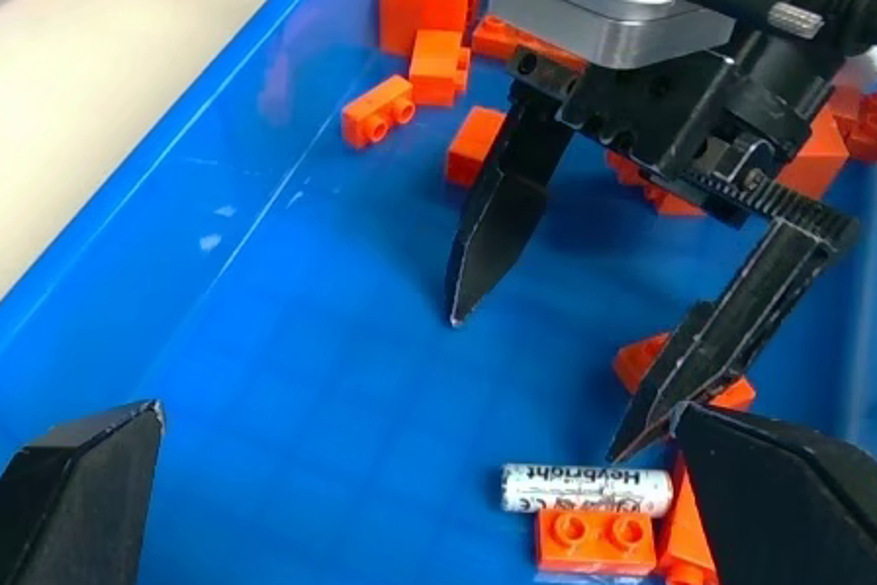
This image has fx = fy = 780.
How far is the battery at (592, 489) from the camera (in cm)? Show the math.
Actual span: about 4.2 cm
Endpoints: (501, 486), (669, 493)
Span in the image = sqrt((669 - 501)^2 + (493 - 486)^2) = 168 px
Distance from the camera = focal length * actual span / span in the image = 780 * 4.2 / 168 = 19.5 cm
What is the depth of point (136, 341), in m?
0.224
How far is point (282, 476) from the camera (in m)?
0.218
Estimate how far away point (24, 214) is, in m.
0.275
